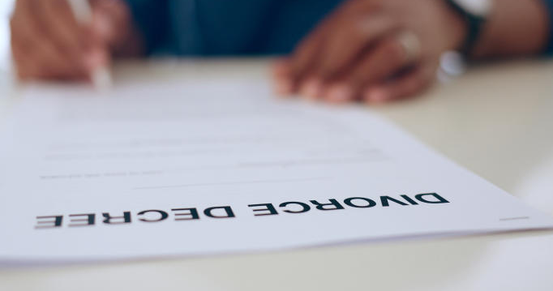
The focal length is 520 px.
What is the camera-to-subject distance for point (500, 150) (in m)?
0.40

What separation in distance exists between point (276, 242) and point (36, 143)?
0.24 m

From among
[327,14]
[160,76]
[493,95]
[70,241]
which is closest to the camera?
[70,241]

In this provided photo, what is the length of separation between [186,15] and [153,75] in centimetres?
26

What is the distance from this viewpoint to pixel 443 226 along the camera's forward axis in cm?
25

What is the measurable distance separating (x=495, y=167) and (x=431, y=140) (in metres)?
0.07

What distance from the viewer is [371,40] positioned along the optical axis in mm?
613

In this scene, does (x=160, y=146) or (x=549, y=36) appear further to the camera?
(x=549, y=36)

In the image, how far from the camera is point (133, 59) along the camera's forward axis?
0.97m

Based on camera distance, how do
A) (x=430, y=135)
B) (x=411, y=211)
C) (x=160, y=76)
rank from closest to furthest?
(x=411, y=211) < (x=430, y=135) < (x=160, y=76)

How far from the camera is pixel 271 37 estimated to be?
3.39ft

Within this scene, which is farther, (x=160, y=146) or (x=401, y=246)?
(x=160, y=146)

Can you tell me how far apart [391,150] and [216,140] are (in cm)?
13

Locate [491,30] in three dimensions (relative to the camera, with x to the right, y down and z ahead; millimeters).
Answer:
(318, -170, 796)

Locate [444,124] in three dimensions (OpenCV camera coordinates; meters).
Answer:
(0.15, -0.02, 0.48)

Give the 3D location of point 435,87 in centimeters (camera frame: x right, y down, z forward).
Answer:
(20, -7, 67)

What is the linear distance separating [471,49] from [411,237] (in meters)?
0.64

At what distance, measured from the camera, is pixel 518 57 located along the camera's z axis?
2.93ft

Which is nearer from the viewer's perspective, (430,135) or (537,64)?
(430,135)

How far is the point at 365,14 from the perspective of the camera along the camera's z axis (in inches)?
25.6

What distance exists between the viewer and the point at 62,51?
0.68 metres

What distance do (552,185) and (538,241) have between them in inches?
3.6

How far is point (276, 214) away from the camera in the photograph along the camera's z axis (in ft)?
0.85
